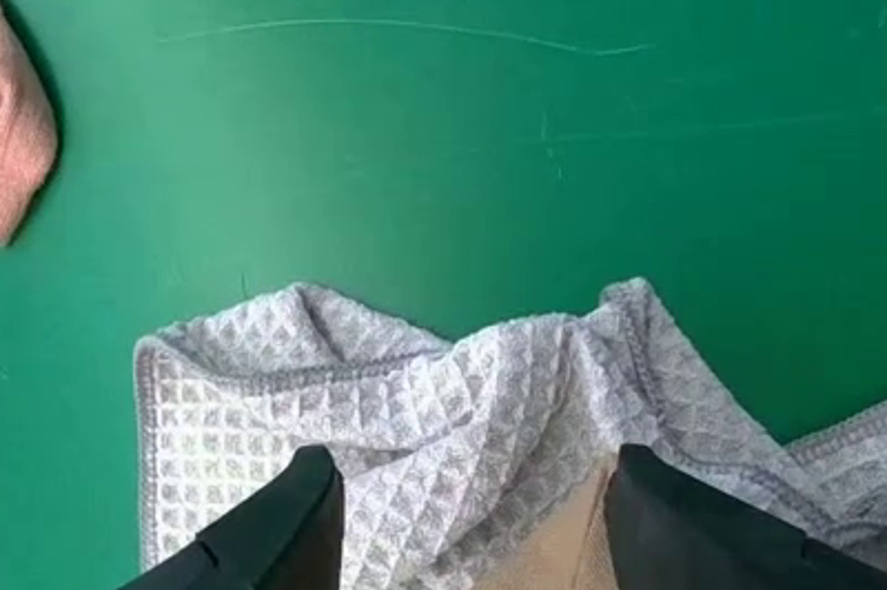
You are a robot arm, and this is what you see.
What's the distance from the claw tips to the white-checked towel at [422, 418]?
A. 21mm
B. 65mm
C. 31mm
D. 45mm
B.

